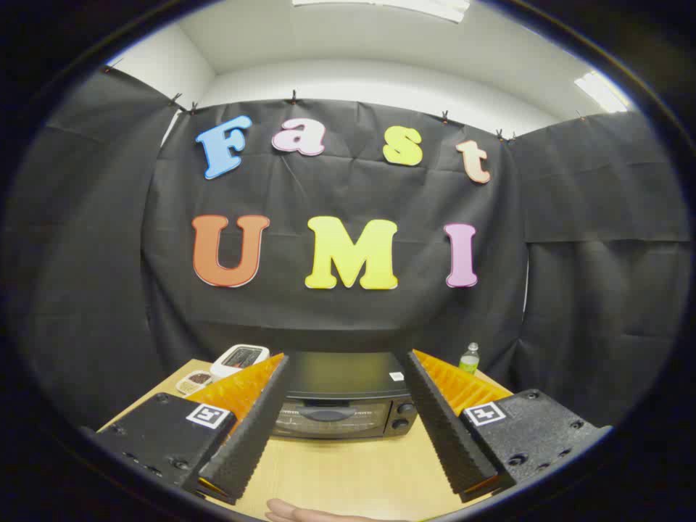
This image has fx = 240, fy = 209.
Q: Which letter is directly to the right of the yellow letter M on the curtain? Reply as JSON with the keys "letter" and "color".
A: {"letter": "I", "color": "purple"}
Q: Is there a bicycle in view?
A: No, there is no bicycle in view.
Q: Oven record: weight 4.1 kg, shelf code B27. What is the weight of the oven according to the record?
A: The oven's recorded weight is 4.1 kg.
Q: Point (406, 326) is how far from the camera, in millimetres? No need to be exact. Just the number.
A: 799
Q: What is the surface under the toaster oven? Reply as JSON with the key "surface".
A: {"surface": "light wooden table"}
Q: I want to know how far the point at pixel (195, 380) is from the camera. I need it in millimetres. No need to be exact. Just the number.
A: 521
